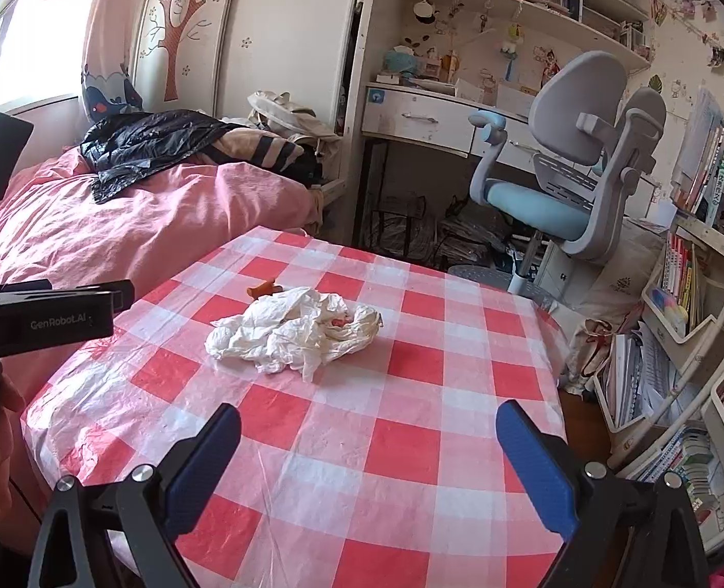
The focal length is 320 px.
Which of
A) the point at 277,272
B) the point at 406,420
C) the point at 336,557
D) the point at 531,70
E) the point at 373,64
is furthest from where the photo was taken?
the point at 531,70

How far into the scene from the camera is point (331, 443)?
0.22 metres

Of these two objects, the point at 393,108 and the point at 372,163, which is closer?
the point at 393,108

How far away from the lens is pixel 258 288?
14.38 inches

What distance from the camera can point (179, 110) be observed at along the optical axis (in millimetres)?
839

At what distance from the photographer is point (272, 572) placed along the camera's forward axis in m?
0.13

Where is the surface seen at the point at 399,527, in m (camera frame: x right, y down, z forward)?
(0.025, 0.154, 0.168)

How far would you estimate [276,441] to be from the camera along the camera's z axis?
0.22 metres

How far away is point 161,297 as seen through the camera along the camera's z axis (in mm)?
343

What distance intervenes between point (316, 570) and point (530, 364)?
309 mm

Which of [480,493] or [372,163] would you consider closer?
[480,493]

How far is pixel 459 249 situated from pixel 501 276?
0.35 metres

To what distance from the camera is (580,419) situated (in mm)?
787

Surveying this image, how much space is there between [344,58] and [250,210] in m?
0.81

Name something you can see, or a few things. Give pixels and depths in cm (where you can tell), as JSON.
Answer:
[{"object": "black plastic bag", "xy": [142, 146], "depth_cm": 65.4}, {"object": "small orange scrap", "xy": [261, 288]}, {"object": "red-and-white checked table", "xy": [399, 452], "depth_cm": 22.3}, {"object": "grey-and-blue desk chair", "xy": [569, 179], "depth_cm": 59.9}, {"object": "white desk", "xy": [420, 117], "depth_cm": 101.8}]

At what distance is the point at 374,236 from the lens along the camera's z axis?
148.4cm

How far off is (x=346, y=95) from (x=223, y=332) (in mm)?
1073

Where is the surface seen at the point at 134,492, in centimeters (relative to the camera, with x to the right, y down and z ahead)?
(-5.7, 4.7, 5.1)
